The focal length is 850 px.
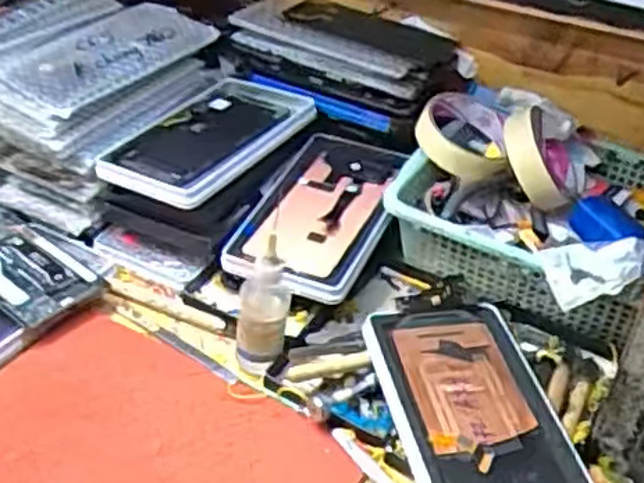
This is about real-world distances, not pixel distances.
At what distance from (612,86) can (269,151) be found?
0.933 ft

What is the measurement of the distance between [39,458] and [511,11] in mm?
470

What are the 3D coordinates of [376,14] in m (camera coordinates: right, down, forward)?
(0.048, -0.203, 0.763)

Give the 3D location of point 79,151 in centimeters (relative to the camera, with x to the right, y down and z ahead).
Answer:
(-18.3, -6.8, 63.6)

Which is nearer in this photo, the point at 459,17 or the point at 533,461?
the point at 533,461

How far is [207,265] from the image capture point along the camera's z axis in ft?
2.13

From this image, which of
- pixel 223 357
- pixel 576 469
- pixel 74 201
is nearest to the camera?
pixel 576 469

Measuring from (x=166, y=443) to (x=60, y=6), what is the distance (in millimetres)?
370

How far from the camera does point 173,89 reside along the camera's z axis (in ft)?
2.28

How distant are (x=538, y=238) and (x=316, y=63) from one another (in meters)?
0.23

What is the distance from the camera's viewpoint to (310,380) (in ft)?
1.89

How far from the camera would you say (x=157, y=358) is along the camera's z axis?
1.952 ft

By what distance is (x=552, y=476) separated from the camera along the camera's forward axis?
0.51 m

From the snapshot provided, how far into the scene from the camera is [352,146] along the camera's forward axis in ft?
2.38

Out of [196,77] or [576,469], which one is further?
[196,77]

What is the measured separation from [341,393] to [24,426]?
0.21 m

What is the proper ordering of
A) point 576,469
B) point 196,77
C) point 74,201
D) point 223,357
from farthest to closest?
point 196,77 → point 74,201 → point 223,357 → point 576,469

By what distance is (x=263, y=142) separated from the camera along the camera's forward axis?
68.6 cm

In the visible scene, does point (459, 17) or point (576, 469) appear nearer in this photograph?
point (576, 469)

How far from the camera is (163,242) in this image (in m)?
0.66

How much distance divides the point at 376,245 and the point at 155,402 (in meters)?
0.22

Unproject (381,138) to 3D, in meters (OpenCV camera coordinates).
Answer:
(0.050, -0.087, 0.720)

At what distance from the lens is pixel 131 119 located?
2.182 feet
